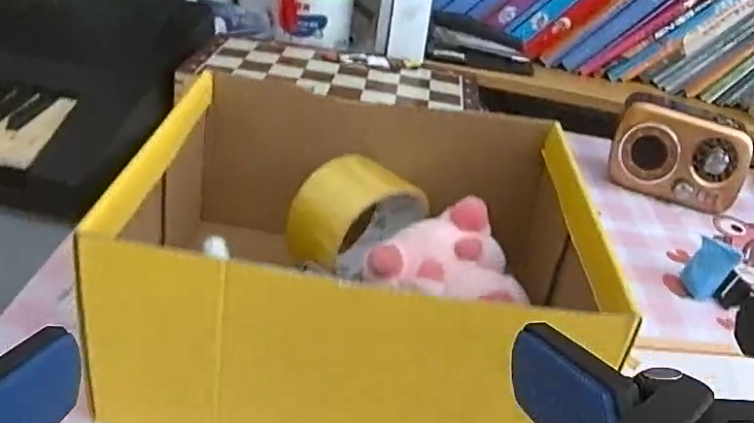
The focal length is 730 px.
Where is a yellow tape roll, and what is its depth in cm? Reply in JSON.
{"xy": [342, 195], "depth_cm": 41.3}
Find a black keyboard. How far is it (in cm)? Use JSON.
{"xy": [2, 90], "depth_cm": 63.8}
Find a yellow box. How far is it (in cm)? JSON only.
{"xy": [245, 353], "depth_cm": 29.1}
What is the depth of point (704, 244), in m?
0.48
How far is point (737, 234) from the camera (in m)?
0.57
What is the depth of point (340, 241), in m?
0.40
